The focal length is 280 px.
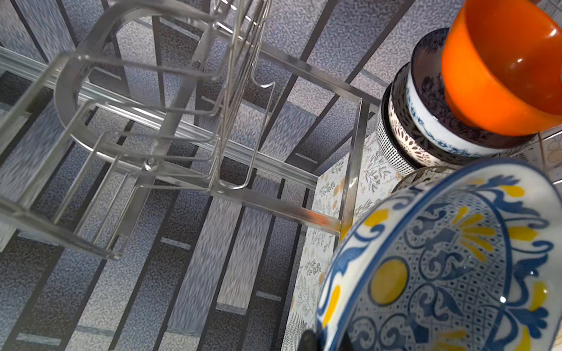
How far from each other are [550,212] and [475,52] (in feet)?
0.361

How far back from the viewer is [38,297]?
2.150ft

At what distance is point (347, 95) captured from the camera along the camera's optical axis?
0.336m

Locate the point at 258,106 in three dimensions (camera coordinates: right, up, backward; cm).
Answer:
(-4.6, 14.9, -68.3)

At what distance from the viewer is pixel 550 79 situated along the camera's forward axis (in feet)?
0.641

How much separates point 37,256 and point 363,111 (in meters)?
0.738

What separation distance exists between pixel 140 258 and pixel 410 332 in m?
0.723

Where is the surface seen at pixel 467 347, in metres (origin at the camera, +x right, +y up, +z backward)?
(0.090, -0.077, -0.123)

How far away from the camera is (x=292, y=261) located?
0.824m

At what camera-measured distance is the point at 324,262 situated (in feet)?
2.008

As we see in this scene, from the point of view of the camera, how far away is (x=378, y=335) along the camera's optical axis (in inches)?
5.00

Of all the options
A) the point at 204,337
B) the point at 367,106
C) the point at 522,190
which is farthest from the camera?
the point at 204,337

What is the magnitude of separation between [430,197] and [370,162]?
500 millimetres

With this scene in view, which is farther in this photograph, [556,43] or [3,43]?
[3,43]

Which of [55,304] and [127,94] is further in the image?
[127,94]

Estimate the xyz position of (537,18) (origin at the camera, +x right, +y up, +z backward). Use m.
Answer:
(0.203, 0.116, -0.200)

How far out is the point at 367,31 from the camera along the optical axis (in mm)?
438

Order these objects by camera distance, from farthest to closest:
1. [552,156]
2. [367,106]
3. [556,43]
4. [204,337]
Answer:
[204,337] > [367,106] > [552,156] > [556,43]

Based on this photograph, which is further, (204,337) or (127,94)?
(127,94)

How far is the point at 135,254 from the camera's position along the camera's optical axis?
0.729 m

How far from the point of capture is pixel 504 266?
0.124m

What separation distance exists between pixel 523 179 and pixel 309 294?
0.592m

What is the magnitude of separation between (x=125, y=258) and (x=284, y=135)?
467 mm
